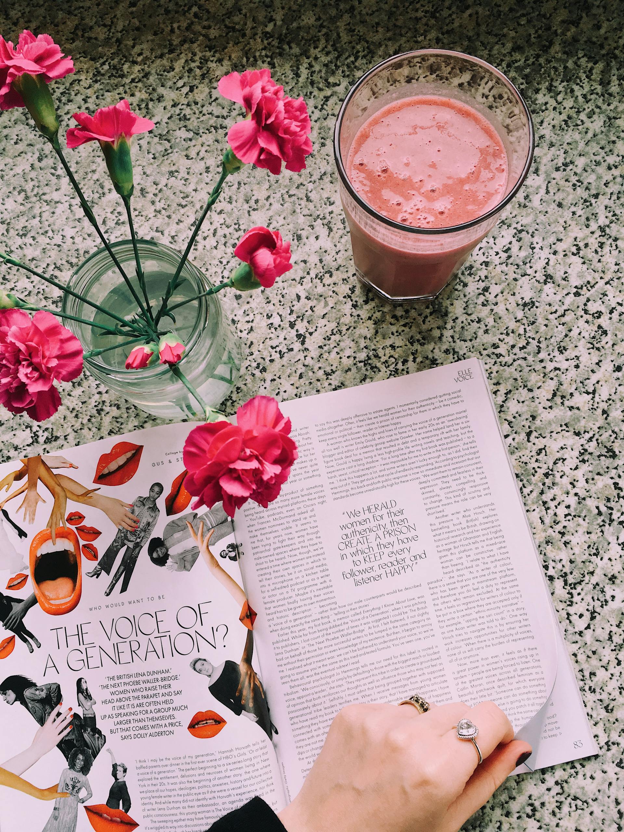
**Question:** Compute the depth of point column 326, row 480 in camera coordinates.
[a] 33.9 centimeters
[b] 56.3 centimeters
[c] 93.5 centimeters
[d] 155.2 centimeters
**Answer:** [b]

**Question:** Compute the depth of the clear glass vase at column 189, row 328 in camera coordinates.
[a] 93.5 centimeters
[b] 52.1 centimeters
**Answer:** [b]

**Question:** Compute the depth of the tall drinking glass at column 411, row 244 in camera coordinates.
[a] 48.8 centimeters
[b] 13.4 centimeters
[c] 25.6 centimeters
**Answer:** [a]

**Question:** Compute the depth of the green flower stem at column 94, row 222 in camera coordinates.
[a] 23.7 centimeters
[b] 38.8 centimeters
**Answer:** [b]

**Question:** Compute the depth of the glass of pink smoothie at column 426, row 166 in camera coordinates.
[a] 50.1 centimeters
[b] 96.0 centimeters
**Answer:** [a]

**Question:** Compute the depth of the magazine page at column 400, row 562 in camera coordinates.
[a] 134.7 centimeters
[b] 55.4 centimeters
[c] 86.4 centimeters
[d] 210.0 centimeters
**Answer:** [b]

